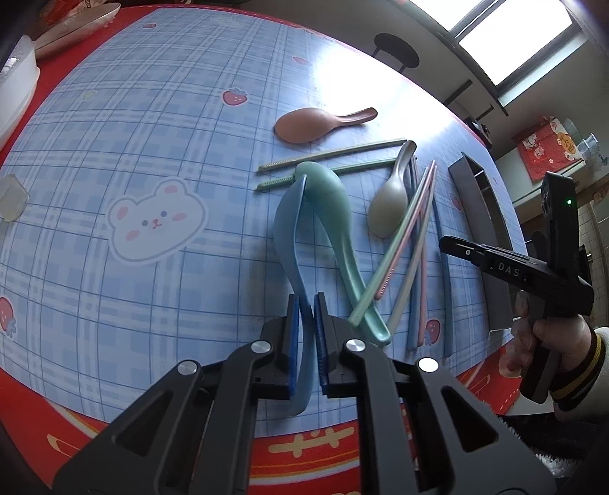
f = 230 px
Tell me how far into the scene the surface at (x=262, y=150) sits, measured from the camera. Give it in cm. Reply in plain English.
The surface at (x=262, y=150) sits 17 cm from the camera.

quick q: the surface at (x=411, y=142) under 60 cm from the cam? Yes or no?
Yes

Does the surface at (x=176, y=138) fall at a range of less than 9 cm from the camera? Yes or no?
No

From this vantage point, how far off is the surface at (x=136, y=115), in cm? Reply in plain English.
Along the camera's viewing axis, the surface at (x=136, y=115) is 13 cm out.

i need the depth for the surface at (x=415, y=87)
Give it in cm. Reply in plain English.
The surface at (x=415, y=87) is at a depth of 45 cm.

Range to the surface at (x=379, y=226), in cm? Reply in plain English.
From where the picture was taken, the surface at (x=379, y=226) is about 18 cm away.

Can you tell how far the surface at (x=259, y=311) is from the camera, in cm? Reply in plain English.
The surface at (x=259, y=311) appears at a camera distance of 13 cm.

